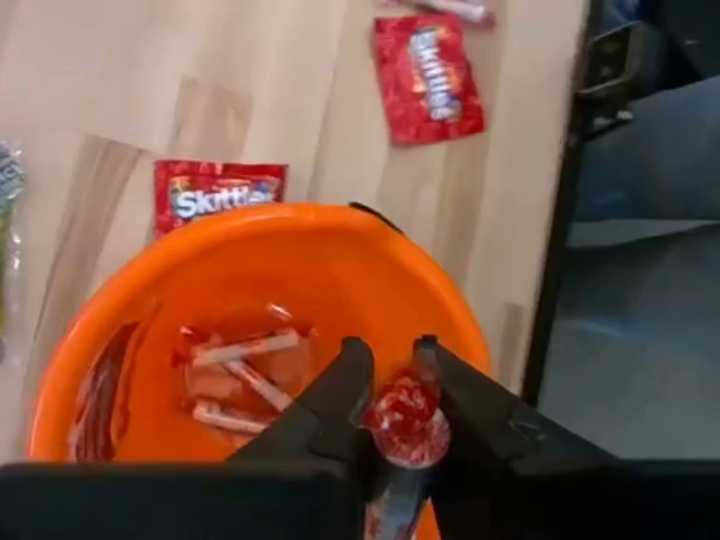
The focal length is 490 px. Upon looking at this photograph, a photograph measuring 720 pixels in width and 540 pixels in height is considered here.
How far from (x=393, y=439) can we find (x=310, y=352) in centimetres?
22.4

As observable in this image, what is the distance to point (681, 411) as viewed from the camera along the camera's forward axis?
62.35 inches

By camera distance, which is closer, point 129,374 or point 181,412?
point 129,374

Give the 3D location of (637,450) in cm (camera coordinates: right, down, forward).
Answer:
(85.7, 55.8, 151.5)

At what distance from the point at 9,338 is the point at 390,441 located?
261 mm

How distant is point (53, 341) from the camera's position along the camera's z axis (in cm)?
26.0

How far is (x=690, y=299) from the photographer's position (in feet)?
1.911

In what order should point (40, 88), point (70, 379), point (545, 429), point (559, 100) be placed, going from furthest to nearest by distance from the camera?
point (559, 100) > point (40, 88) > point (70, 379) > point (545, 429)

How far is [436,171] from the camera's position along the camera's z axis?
0.340 m

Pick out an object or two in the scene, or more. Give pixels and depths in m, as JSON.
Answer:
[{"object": "orange plastic bucket", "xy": [263, 325], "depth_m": 0.285}]

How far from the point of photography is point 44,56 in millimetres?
256

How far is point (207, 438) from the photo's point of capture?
0.901 ft

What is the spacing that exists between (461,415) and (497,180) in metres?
0.308

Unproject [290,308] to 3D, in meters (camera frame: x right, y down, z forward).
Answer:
(-0.040, 0.022, 0.282)

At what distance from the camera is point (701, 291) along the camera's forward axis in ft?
1.872

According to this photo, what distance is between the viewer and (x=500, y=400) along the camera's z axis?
7.6cm

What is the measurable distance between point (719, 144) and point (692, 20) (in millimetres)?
369

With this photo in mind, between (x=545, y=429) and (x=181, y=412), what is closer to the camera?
(x=545, y=429)
